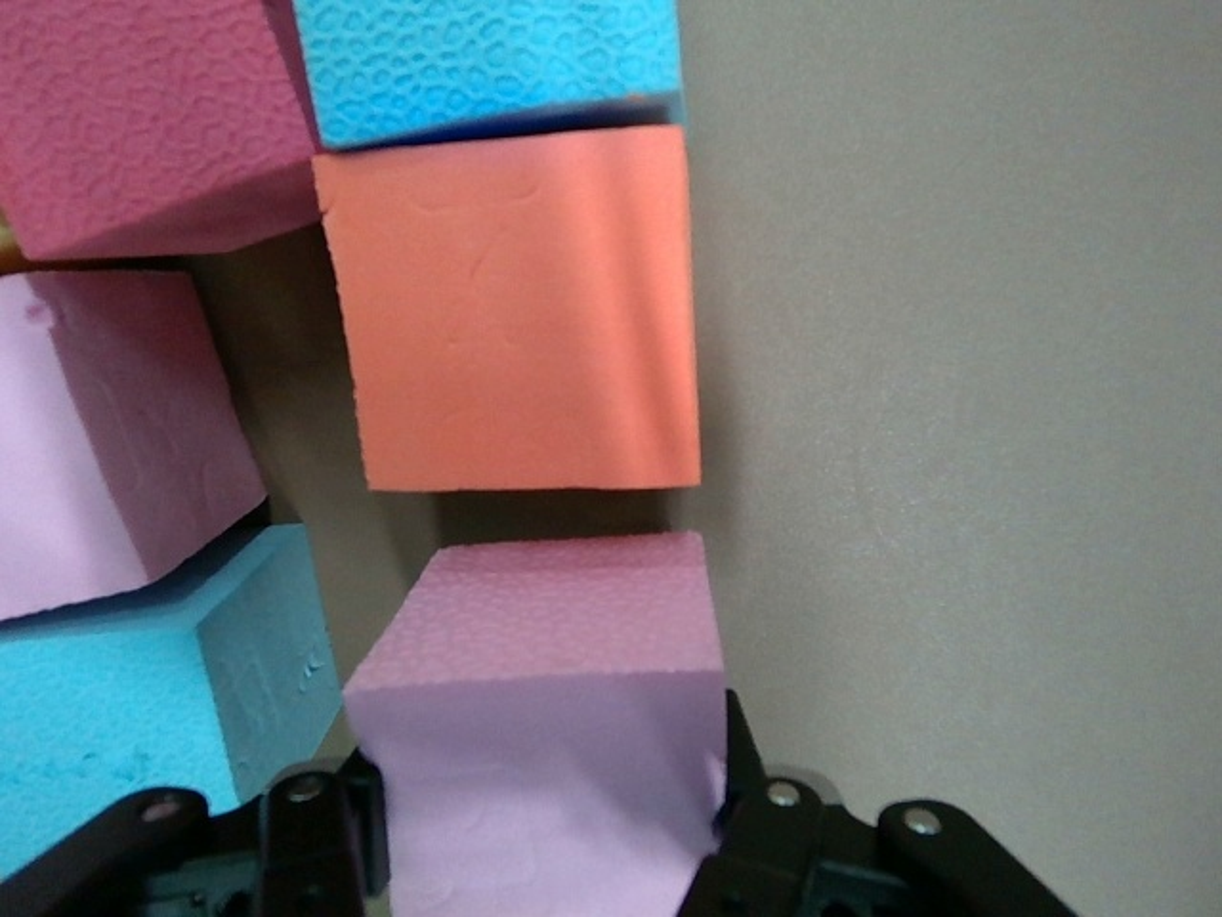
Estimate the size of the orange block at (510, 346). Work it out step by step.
Real span ≈ 5.8 cm
Edge pixels: (499, 140), (519, 488)
Apparent span = √((519 - 499)² + (488 - 140)²) = 349 px
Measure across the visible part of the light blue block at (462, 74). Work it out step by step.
Real span ≈ 5.9 cm
Edge pixels: (308, 74), (680, 74)
Apparent span = 680 - 308 = 372 px
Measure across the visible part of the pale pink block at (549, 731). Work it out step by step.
Real span ≈ 5.8 cm
Edge pixels: (362, 743), (724, 721)
Apparent span = √((724 - 362)² + (743 - 721)²) = 363 px
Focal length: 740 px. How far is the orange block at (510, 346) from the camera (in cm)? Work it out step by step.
Depth = focal length · real span / apparent span = 740 · 5.8 / 349 = 12.3 cm
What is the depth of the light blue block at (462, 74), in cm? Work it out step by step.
Depth = focal length · real span / apparent span = 740 · 5.9 / 372 = 11.7 cm
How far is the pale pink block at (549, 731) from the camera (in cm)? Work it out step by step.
Depth = focal length · real span / apparent span = 740 · 5.8 / 363 = 11.8 cm
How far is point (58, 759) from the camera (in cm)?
15.7
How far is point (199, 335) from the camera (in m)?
0.18
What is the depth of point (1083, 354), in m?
0.17
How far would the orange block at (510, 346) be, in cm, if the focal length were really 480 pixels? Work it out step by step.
Depth = focal length · real span / apparent span = 480 · 5.8 / 349 = 8.0 cm
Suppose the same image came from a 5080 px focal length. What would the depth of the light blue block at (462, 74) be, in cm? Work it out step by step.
Depth = focal length · real span / apparent span = 5080 · 5.9 / 372 = 80.6 cm
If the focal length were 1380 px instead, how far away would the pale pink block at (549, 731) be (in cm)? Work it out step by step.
Depth = focal length · real span / apparent span = 1380 · 5.8 / 363 = 22.0 cm
